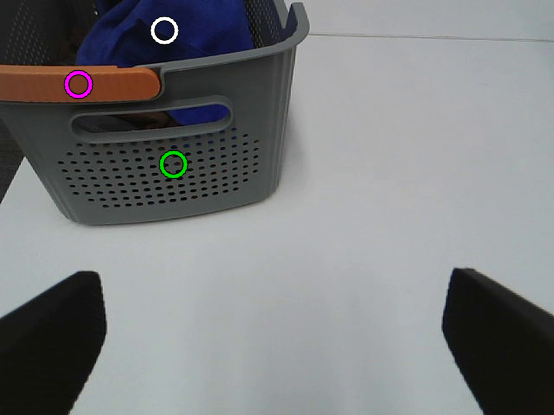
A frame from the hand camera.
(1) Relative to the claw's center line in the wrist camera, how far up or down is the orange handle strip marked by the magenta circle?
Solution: up 35mm
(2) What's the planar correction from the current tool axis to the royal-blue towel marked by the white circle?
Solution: left 111mm; up 68mm
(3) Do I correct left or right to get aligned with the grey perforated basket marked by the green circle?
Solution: left
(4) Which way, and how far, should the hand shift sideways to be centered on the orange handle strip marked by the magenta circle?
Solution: left 131mm
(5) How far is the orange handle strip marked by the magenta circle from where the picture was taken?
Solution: 292mm
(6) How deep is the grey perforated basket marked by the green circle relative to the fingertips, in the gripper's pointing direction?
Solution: 262mm
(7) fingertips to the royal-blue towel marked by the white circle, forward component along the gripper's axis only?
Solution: 385mm
